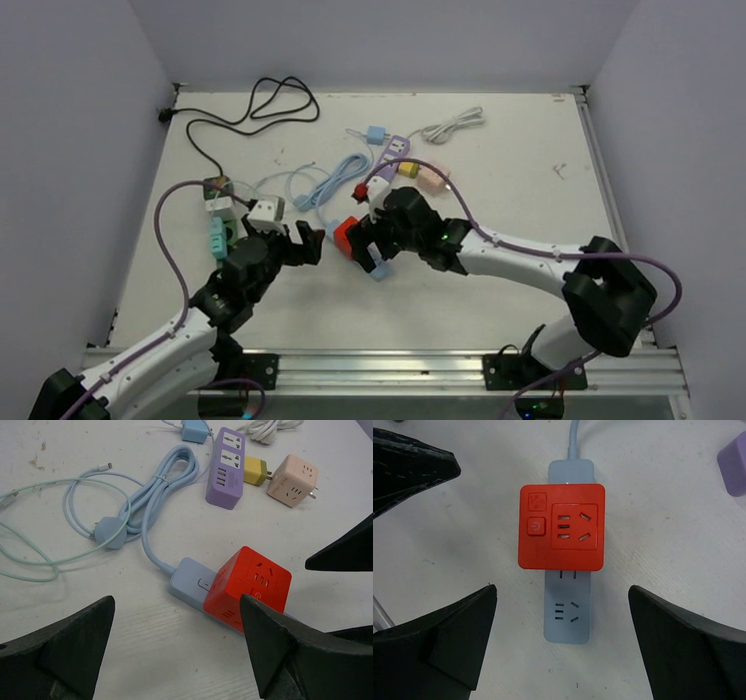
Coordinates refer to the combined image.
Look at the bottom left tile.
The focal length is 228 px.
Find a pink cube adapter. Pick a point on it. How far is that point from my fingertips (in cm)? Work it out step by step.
Where the fingertips would meet: pixel (177, 599), depth ≈ 14.8 cm
Pink cube adapter: pixel (293, 479), depth ≈ 35.8 cm
Ahead = object depth − fingertip depth = 35.8 − 14.8 = 21.0 cm
Right of the fingertips ≈ 17.2 cm
Down from the fingertips ≈ -15.5 cm
Total distance = √(ahead² + right² + down²) = √(21.0² + 17.2² + (-15.5)²) = 31.3 cm
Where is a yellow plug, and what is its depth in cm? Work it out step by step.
Pixel: (255, 469)
Edge pixels: (257, 485), (258, 458)
Span in pixels = √((258 − 257)² + (485 − 458)²) = 27 px
Physical span ≈ 4.7 cm
Distance from the camera = focal length × physical span ÷ span in pixels = 228 × 4.7 ÷ 27 = 39.7 cm
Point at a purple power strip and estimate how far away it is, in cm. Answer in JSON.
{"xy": [226, 476], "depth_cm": 34.7}
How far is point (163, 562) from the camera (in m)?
0.270
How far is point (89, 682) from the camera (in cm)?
10.9
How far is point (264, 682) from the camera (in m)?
0.105
